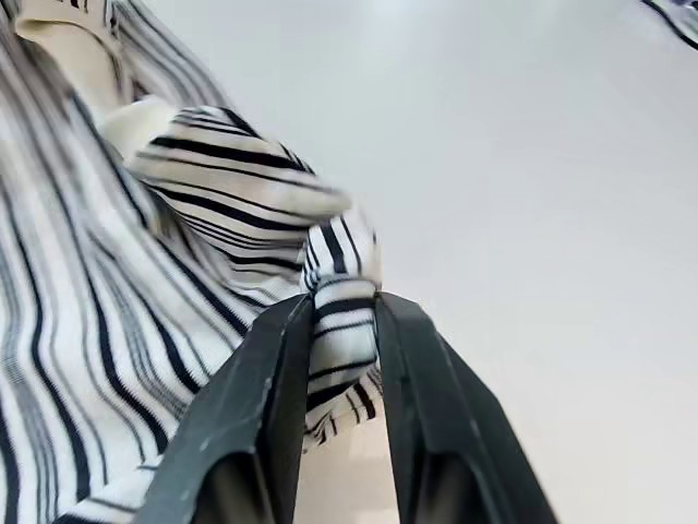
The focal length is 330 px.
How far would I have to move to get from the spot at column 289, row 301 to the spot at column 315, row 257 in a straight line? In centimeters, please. approx. 1.7cm
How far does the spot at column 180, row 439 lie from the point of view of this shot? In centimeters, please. approx. 5.8cm
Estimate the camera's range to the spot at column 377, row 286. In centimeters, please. approx. 10.0cm
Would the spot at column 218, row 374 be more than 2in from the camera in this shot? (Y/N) Y
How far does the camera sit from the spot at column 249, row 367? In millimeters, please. approx. 65mm
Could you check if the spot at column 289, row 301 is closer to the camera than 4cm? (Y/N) N
